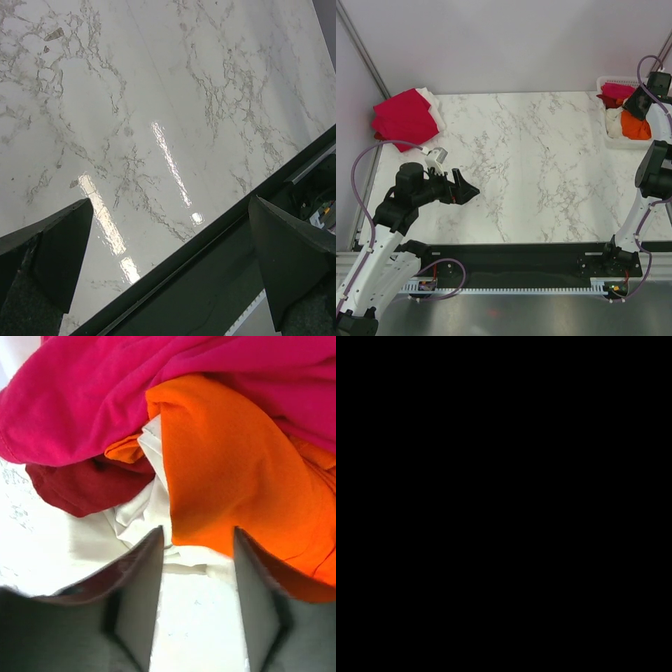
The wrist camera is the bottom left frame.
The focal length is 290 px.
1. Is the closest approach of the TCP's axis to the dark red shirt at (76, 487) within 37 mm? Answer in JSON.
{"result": false}
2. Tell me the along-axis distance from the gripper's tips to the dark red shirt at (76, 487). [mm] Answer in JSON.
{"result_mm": 40}
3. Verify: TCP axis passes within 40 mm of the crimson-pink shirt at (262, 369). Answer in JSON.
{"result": false}
